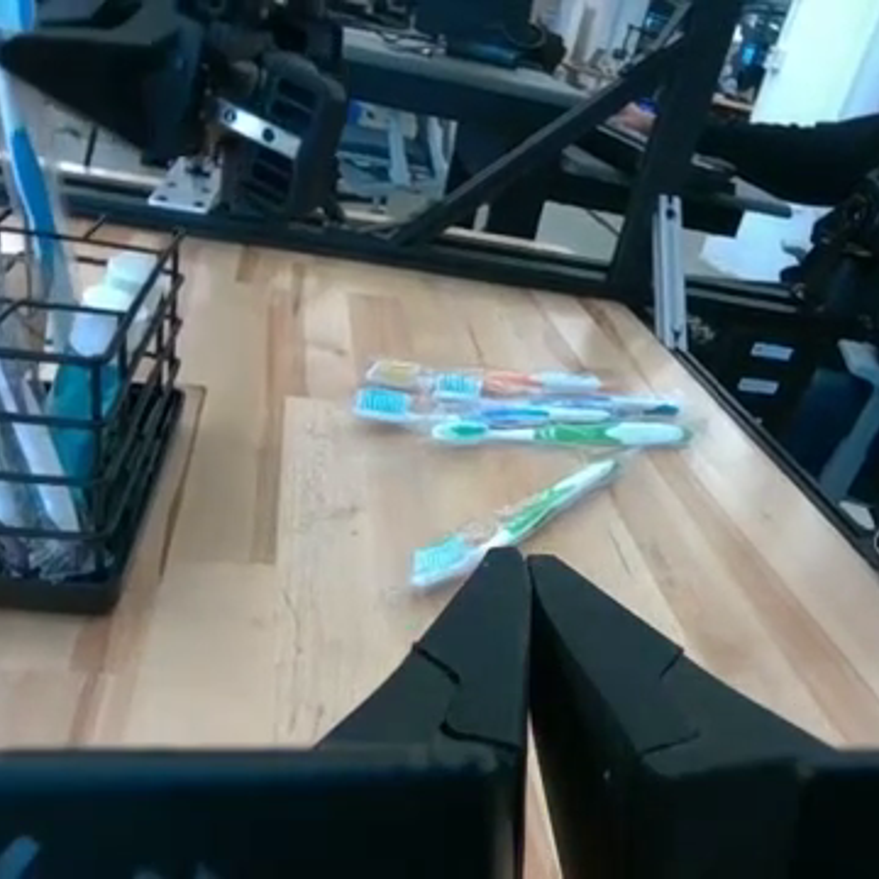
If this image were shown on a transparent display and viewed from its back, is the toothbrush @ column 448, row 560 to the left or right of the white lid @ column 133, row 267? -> Left.
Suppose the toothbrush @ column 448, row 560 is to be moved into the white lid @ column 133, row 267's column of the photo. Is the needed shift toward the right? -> No.
